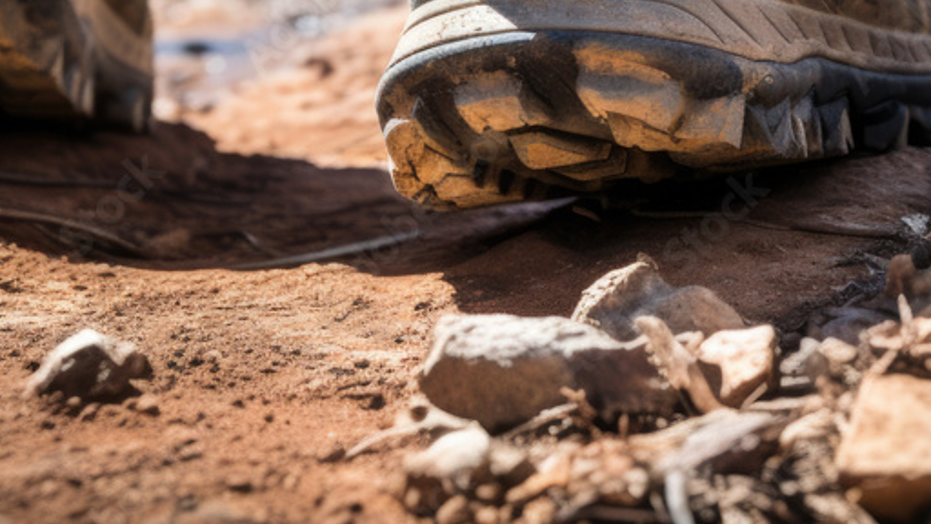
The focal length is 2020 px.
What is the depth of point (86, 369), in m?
0.45
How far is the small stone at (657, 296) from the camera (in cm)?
45.3
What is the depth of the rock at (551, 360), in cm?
43.0
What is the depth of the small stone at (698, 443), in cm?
41.3
